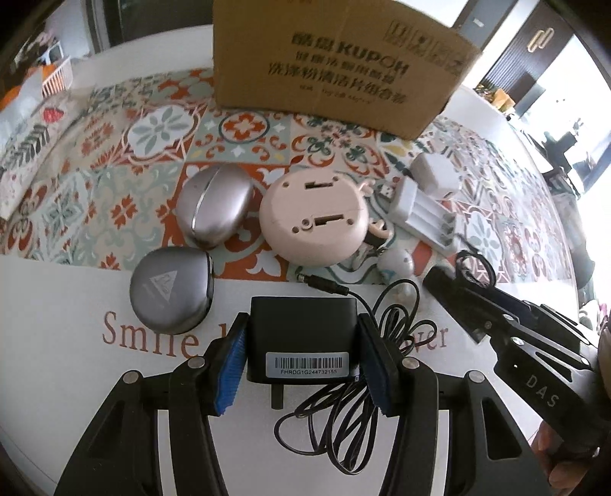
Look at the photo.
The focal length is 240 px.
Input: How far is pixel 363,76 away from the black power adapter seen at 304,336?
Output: 21.2 cm.
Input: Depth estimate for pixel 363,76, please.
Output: 15.8 cm.
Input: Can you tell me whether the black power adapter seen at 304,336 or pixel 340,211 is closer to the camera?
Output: The black power adapter seen at 304,336.
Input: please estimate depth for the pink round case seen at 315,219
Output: 13.9 cm.
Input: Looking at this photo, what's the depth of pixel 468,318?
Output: 11.9 cm.
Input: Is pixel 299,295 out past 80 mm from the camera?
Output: Yes.
